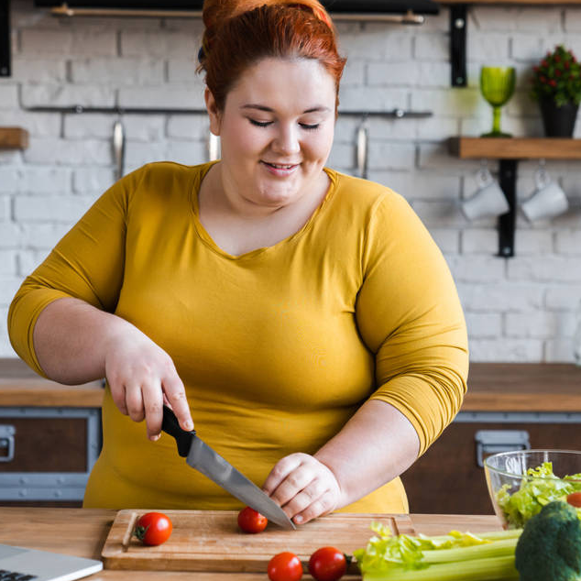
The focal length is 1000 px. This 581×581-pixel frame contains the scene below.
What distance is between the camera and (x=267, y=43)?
1.41 m

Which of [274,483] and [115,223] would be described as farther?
[115,223]

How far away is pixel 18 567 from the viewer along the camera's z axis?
1.12m

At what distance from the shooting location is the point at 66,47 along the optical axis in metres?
2.92

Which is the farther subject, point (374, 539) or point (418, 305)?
point (418, 305)

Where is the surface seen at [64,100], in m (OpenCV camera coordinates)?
(-0.67, -0.56, 2.95)

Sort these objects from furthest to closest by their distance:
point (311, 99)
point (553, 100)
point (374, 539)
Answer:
point (553, 100)
point (311, 99)
point (374, 539)

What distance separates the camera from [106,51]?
2928 millimetres

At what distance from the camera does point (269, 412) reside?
4.86ft

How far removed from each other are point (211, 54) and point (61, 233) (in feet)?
5.29

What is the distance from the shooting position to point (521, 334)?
3035 millimetres

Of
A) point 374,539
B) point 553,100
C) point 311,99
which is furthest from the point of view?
point 553,100

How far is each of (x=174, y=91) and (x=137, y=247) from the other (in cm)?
150

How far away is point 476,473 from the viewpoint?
2576 mm

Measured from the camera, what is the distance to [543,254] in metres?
3.03

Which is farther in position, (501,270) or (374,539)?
(501,270)

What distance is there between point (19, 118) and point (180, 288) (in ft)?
5.47

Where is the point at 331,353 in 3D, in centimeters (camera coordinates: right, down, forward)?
(6, 9, 146)

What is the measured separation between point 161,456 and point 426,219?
1713mm

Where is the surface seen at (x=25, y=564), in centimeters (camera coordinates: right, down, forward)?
(-30, 31, 114)

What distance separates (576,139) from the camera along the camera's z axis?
2802mm

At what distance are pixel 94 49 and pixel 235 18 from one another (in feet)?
5.22

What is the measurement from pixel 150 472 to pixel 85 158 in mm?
1674
